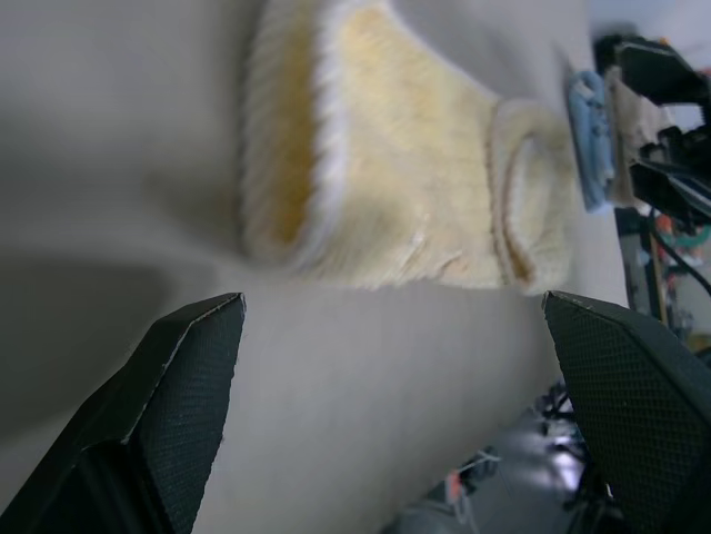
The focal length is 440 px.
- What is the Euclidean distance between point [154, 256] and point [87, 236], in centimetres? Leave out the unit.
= 1.4
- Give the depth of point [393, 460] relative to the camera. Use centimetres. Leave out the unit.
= 15.7
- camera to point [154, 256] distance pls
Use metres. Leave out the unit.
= 0.097
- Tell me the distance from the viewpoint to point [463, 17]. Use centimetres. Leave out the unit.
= 26.8
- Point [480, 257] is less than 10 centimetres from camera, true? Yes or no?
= No.
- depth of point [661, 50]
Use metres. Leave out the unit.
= 0.245
